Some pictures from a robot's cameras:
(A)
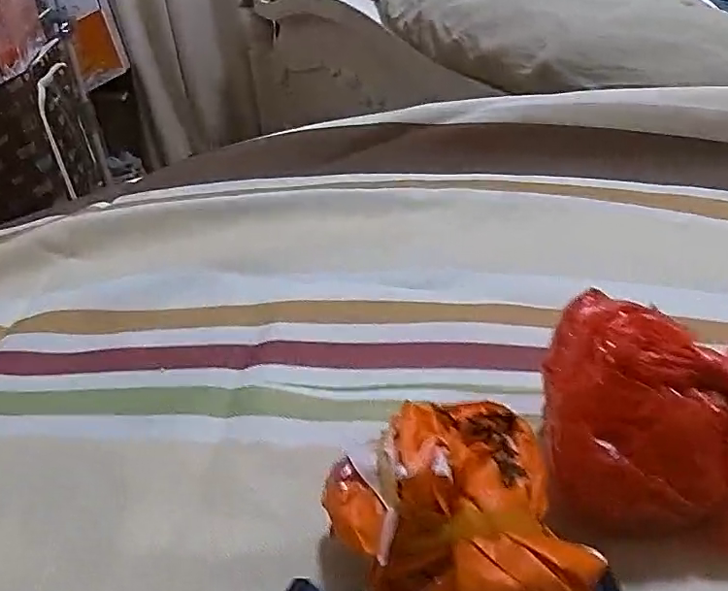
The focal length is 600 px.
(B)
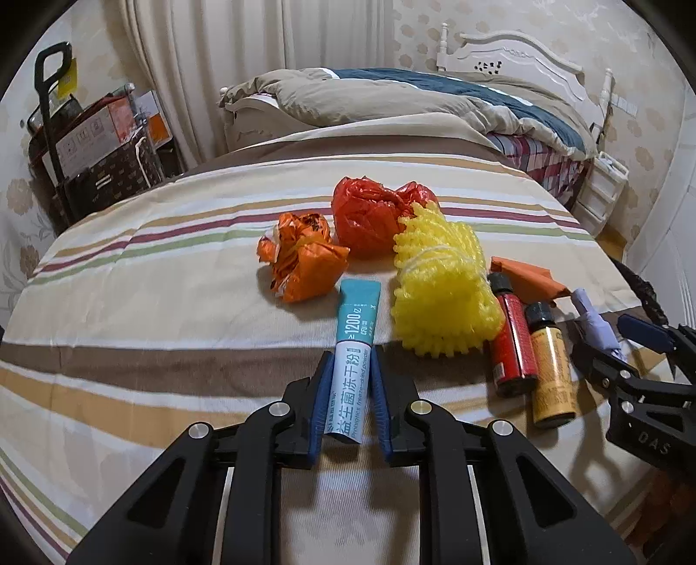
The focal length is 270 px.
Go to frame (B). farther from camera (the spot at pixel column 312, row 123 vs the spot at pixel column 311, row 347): The spot at pixel column 312, row 123
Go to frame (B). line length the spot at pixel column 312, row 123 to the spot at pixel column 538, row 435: 611 mm
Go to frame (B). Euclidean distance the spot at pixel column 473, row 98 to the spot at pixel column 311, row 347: 582 mm
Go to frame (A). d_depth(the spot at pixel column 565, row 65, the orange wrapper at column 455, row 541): 317 mm
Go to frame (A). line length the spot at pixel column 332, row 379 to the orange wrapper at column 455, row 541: 88 mm
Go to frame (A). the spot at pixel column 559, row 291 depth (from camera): 195 mm
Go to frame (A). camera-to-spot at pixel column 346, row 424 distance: 160 mm
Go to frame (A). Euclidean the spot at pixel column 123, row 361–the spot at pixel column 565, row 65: 369 mm
